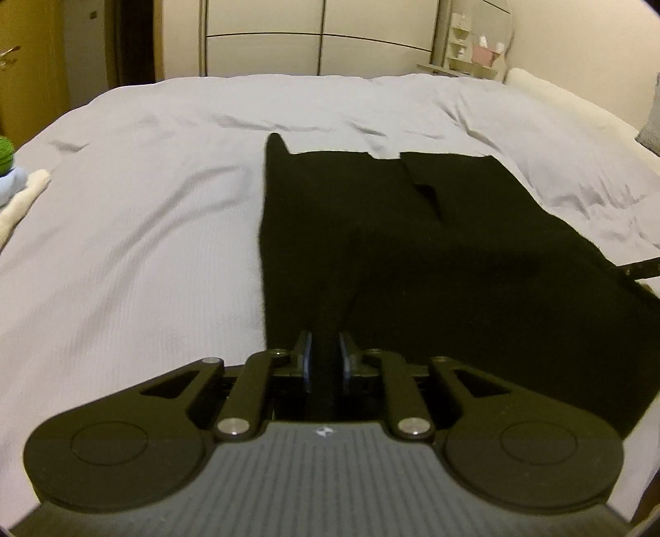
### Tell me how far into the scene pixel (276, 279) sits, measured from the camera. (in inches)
8.0 in

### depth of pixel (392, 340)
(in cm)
17.4 cm

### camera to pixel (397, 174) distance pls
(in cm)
37.9 cm

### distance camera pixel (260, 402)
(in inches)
2.8 in

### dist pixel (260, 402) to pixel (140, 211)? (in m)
0.271 m

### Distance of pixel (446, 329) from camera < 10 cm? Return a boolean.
false

